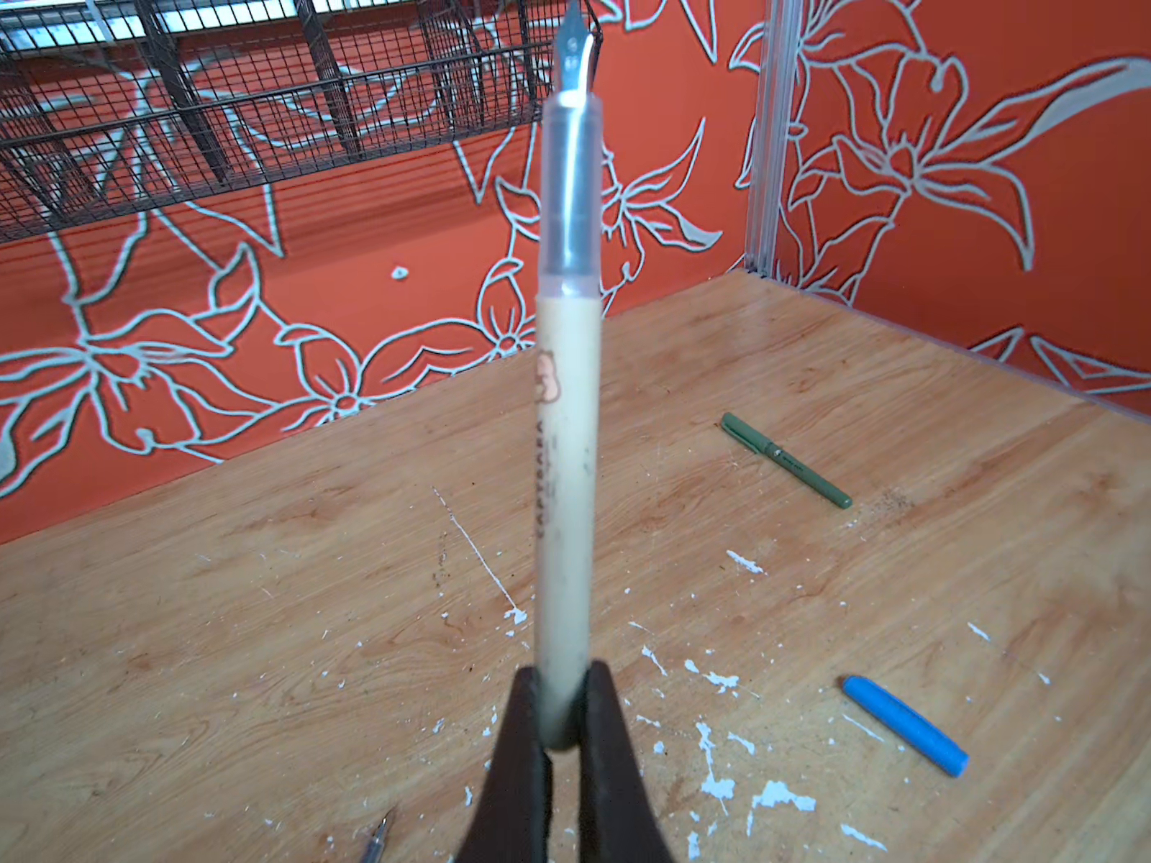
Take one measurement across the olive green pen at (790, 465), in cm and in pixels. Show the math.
Physical size ≈ 13.4 cm
Edge pixels: (722, 418), (850, 506)
Size in the image = √((850 − 722)² + (506 − 418)²) = 155 px
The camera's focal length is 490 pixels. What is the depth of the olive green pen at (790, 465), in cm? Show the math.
Depth = focal length × physical size ÷ size in the image = 490 × 13.4 ÷ 155 = 42.4 cm
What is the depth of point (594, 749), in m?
0.068
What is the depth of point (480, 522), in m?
0.439
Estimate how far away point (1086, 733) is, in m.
0.256
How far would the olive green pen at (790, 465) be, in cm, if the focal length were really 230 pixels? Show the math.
Depth = focal length × physical size ÷ size in the image = 230 × 13.4 ÷ 155 = 19.9 cm
